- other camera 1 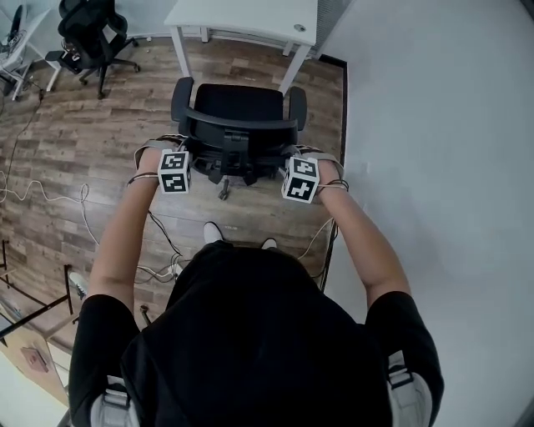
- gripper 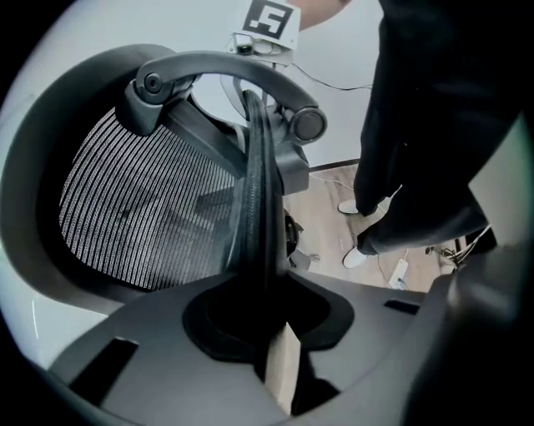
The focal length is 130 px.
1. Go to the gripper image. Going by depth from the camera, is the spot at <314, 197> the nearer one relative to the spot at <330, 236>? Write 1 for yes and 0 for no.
0
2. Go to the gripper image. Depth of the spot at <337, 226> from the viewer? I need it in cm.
Around 106.7 cm.
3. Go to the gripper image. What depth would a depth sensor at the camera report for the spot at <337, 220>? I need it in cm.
Around 108.9 cm.
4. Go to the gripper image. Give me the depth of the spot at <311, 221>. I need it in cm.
Around 115.6 cm.
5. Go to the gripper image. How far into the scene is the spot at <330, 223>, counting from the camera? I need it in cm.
Around 109.2 cm.
